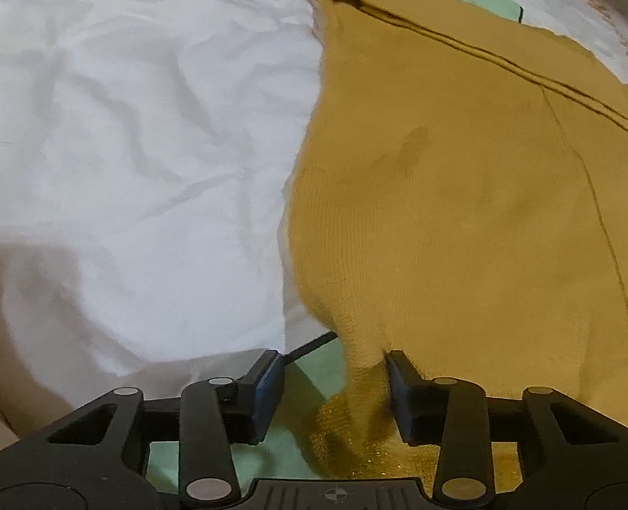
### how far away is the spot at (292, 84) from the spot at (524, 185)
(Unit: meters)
~0.142m.

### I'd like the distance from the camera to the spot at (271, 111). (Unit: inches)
~8.0in.

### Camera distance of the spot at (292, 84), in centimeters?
~21.7cm.

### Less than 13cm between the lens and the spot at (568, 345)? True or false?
False.

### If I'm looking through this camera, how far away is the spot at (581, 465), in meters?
~0.059m.

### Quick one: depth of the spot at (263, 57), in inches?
~8.8in.

